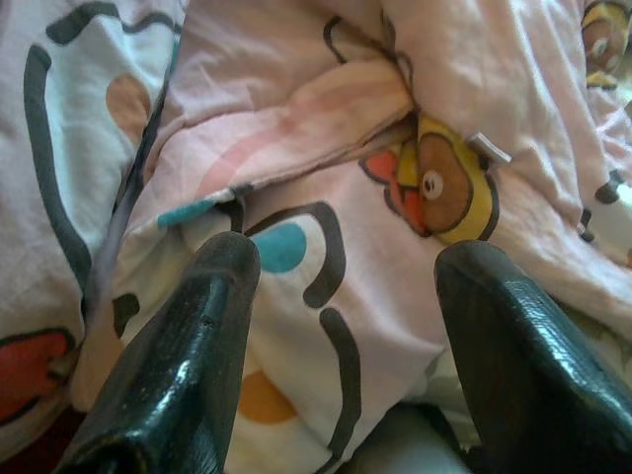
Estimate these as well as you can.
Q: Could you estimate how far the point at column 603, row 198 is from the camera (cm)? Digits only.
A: 22.6
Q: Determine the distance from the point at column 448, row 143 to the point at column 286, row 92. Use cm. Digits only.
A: 9.2
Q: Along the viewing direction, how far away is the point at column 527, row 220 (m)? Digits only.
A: 0.199
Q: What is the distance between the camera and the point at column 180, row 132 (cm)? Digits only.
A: 19.9
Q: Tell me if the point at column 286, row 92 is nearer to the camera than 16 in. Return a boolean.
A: True
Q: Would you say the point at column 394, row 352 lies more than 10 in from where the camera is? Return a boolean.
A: False
